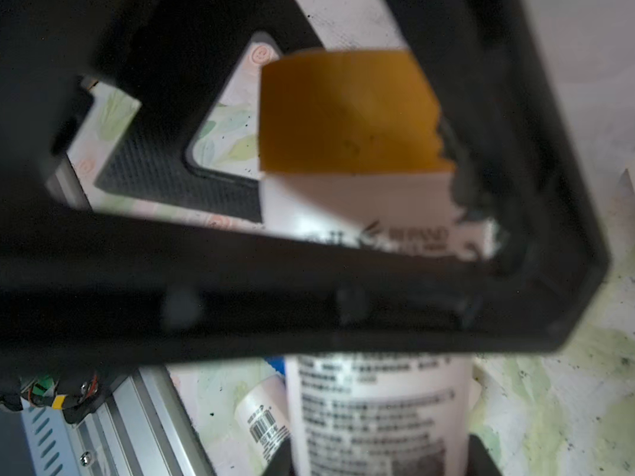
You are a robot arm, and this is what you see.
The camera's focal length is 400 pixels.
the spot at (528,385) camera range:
220 mm
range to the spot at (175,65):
110 mm
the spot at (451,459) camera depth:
68 mm
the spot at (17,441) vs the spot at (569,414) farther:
The spot at (17,441)
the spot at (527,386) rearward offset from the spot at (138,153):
106 mm
